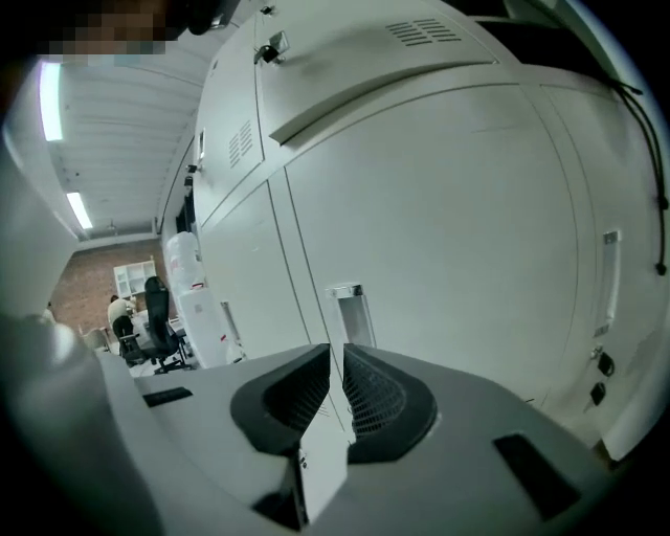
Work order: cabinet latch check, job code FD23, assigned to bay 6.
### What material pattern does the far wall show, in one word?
Brick

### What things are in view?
A gripper, large pale cabinets with handles, black office chair, white shelf, ceiling lights and a person in the background.

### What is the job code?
FD23

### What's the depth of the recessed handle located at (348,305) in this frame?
Close to 14.8 centimetres.

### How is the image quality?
It is a wide fisheye view with dark corners, a pixelated patch at the top left and a slightly soft background.

